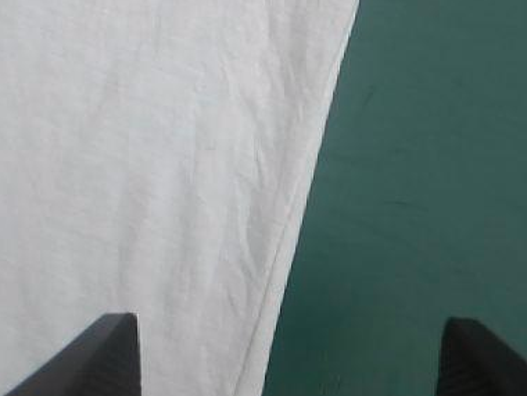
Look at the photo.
the T-shirt located at (92, 134) lateral offset: left by 7.6 cm
the T-shirt located at (92, 134) distance from lens: 26.7 cm
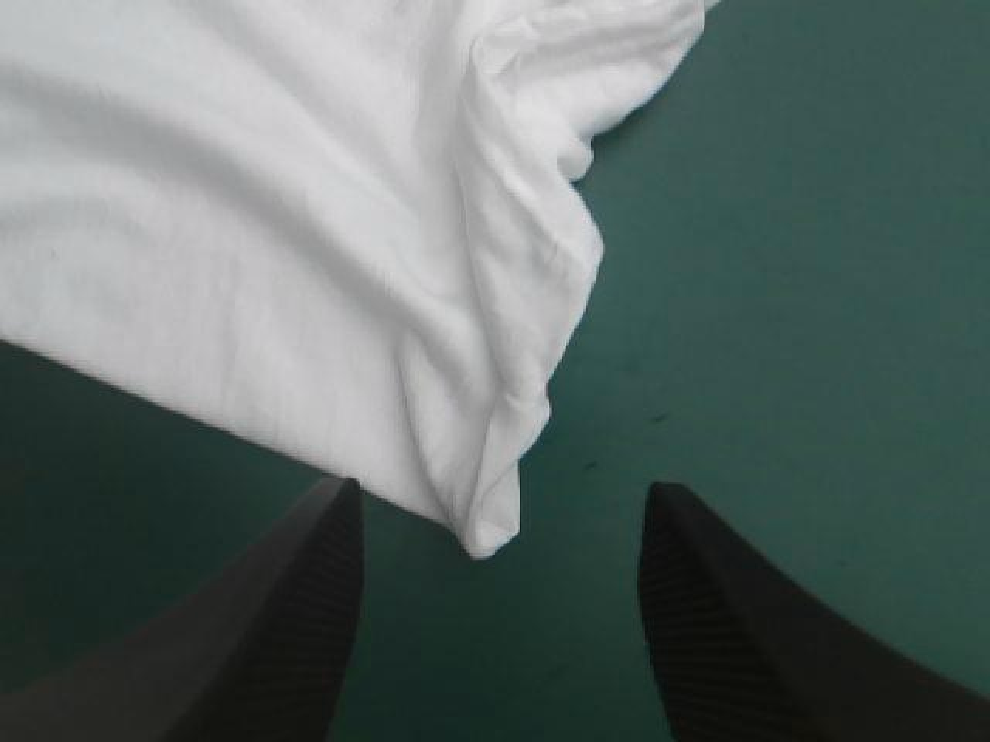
the T-shirt located at (265, 217) lateral offset: left by 8.9 cm
the T-shirt located at (265, 217) distance from lens: 29.2 cm
